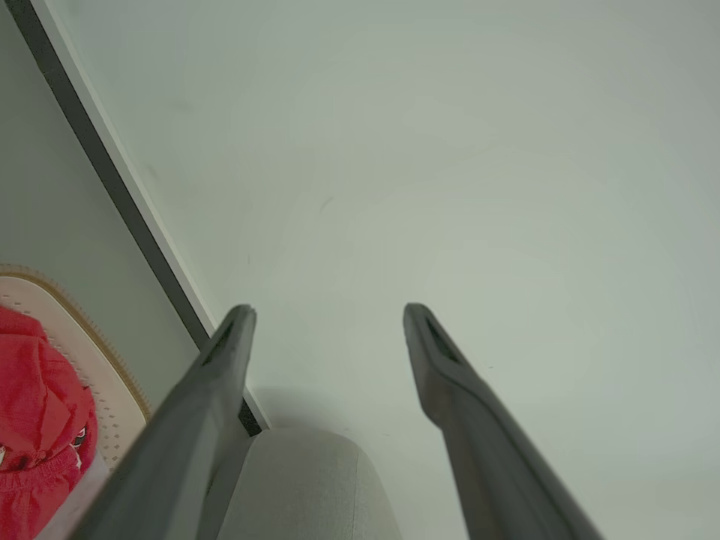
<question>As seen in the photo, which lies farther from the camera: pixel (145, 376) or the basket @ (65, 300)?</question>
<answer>Pixel (145, 376).</answer>
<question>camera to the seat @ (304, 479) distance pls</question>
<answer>61.4 cm.</answer>
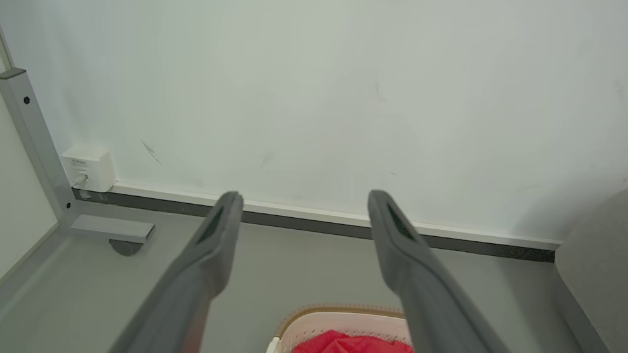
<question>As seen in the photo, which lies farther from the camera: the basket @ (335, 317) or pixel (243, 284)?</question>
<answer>Pixel (243, 284).</answer>
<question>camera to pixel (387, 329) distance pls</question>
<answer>46.5 cm.</answer>
